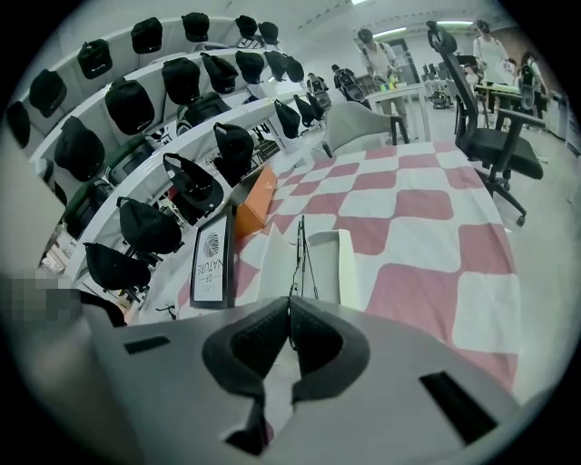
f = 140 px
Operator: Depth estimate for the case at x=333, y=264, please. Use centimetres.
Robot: 16
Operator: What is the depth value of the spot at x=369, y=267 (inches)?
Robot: 5
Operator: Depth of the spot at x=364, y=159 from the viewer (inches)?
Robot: 12
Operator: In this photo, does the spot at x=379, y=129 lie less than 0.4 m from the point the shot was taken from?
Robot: no
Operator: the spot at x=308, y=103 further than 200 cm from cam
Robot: no
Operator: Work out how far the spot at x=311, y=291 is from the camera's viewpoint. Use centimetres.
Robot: 15
